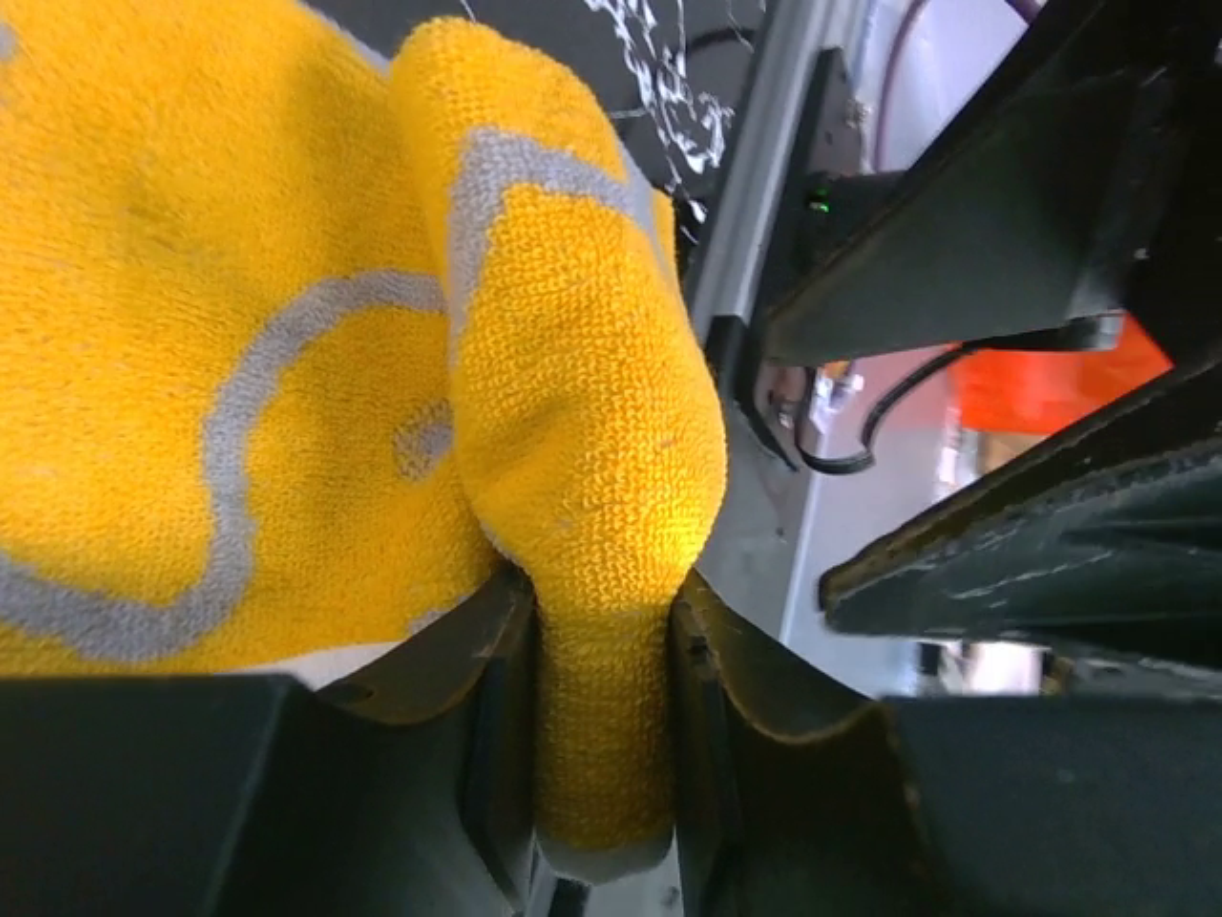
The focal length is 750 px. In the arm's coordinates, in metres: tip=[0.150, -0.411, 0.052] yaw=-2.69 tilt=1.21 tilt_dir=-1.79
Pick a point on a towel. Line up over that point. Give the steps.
Towel: pixel (346, 339)
Going straight down, the gripper lands at: (604, 562)
Offset right in the picture ≈ -0.039 m
Offset up in the picture ≈ 0.042 m
Picture right, in the arm's axes = (cos(yaw), sin(yaw)) = (cos(-2.69), sin(-2.69)) = (-0.900, -0.436)
Picture up, in the arm's axes = (-sin(yaw), cos(yaw)) = (0.436, -0.900)
Move = offset right × picture right + offset up × picture up = -0.039 × (-0.900, -0.436) + 0.042 × (0.436, -0.900) = (0.053, -0.021) m
New position = tip + move = (0.150, -0.411) + (0.053, -0.021) = (0.203, -0.432) m
Length of the move = √(0.053² + (-0.021)²) = 0.057 m
Lined up before moving (within 0.02 m)? 0.057 ≥ 0.02, so no
